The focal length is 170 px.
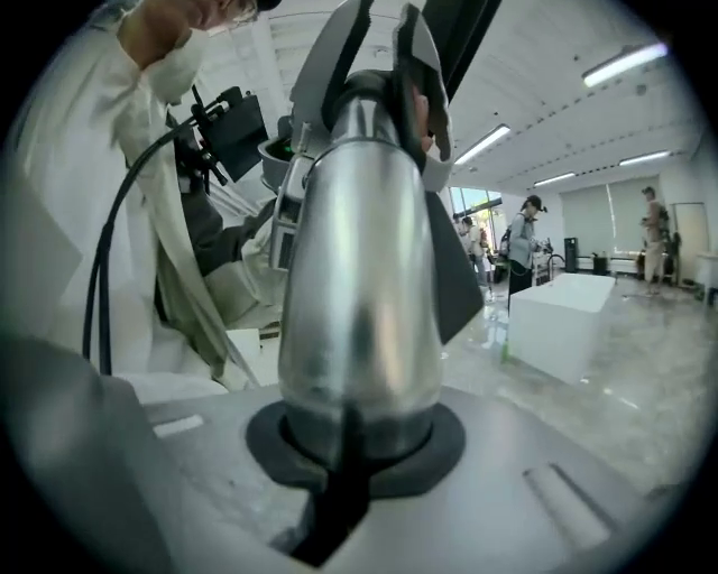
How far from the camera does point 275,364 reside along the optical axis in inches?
72.81

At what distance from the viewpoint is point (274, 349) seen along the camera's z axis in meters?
2.260
